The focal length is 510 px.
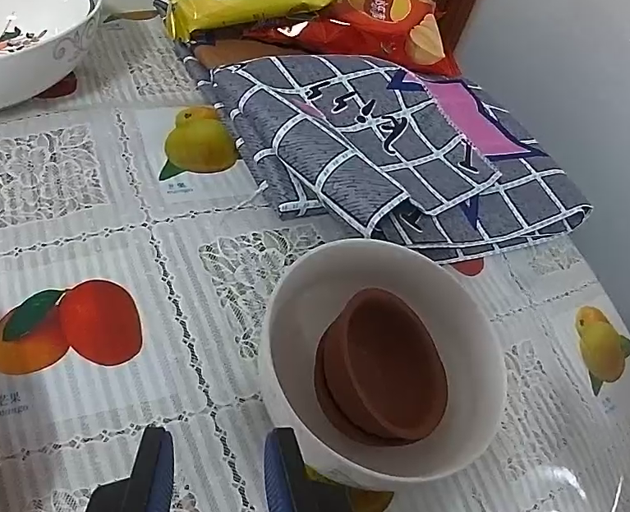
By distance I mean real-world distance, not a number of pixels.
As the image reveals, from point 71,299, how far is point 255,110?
0.547 ft

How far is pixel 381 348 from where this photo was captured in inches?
9.21

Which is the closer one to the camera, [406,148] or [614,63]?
[406,148]

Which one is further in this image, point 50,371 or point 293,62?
point 293,62

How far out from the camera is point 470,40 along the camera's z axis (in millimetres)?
624

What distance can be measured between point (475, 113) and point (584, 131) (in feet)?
0.656

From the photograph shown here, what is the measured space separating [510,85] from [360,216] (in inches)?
17.27

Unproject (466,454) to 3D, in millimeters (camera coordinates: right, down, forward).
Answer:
(69, 83, 202)

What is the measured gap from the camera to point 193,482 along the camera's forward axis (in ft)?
0.697

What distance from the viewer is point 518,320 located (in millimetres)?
338

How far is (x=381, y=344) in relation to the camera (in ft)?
0.770

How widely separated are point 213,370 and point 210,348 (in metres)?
0.013

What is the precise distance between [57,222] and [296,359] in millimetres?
168

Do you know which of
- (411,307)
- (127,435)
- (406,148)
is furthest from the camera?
(406,148)

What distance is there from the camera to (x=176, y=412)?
231 millimetres

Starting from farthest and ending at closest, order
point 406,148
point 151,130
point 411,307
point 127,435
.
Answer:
point 406,148
point 151,130
point 411,307
point 127,435

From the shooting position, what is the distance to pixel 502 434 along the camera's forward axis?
27.6 centimetres

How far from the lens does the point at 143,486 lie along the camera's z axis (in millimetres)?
85

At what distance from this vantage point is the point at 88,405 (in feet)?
0.717

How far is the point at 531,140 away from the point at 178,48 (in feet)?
1.070

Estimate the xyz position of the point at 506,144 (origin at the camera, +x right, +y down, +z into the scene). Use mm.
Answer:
(168, -98, 411)

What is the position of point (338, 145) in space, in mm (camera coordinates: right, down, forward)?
(15, -65, 295)

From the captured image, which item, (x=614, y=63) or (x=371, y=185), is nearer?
(x=371, y=185)
